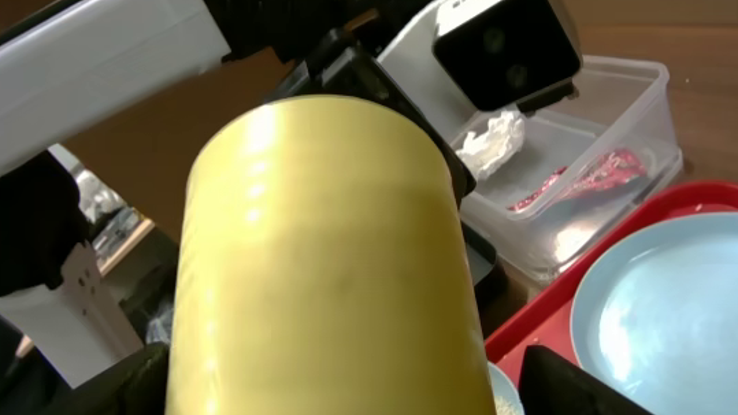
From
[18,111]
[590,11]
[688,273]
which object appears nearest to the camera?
[18,111]

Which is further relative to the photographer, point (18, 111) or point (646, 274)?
point (646, 274)

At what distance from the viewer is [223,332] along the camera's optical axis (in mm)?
74

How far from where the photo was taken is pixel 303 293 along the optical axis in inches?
2.96

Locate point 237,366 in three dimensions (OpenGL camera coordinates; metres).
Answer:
(-0.022, -0.026, -0.072)

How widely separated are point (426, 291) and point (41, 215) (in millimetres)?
296

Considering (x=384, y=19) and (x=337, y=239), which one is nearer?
(x=337, y=239)

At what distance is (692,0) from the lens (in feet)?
1.704

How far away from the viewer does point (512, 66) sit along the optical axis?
0.166 meters

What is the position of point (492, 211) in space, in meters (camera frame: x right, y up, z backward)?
(0.110, -0.004, -0.406)

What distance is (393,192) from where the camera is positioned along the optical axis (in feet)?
0.288

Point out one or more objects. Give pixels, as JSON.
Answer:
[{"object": "red wrapper", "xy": [586, 175]}]

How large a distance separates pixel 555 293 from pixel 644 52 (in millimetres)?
355

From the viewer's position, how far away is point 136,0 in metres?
0.205

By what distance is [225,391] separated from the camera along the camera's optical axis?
0.071 meters

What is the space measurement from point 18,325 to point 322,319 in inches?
13.28

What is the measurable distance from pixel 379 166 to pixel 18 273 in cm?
28.5

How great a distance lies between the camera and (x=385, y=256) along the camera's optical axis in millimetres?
81
